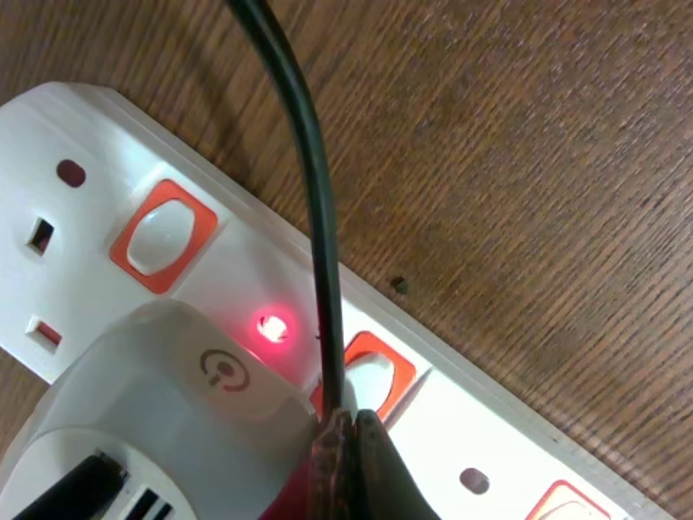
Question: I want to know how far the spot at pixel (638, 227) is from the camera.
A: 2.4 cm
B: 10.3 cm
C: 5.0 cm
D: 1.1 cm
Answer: B

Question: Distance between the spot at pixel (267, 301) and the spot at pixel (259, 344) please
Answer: 1.0 cm.

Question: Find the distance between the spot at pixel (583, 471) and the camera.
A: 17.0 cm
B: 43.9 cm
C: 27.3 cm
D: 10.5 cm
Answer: D

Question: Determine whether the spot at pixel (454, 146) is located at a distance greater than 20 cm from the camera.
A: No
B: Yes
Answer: A

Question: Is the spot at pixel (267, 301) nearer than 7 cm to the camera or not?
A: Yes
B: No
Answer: B

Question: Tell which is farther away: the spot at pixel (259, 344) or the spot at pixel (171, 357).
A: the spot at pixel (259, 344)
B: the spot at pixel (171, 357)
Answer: A

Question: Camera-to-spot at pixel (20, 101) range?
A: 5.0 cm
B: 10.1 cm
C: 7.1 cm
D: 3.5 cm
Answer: B

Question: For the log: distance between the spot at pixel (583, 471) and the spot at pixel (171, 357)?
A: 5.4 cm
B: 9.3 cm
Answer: B

